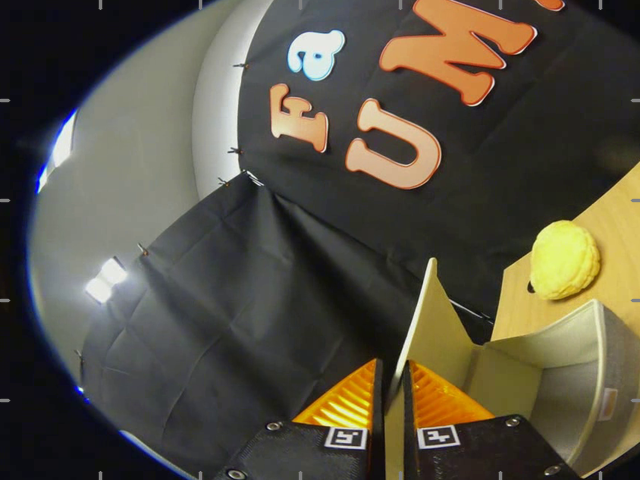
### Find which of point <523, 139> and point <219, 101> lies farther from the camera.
Point <219, 101> is further.

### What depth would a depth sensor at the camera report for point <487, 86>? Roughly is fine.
Maybe 38 centimeters.

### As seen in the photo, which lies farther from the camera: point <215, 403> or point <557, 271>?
Looks like point <215, 403>.

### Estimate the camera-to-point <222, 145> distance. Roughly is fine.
Depth: 186 centimeters.

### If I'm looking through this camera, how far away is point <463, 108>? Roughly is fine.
46 centimeters.

